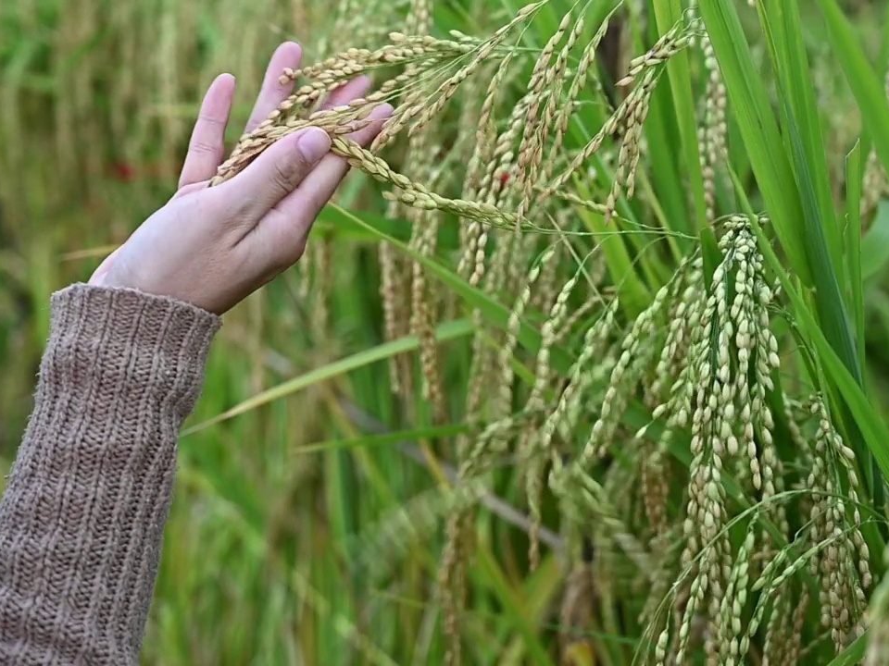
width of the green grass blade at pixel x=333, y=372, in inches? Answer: 0.3 inches
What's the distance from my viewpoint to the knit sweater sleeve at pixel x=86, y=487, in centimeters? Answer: 82.4 centimeters
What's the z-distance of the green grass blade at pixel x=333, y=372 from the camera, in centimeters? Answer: 101.6 centimeters
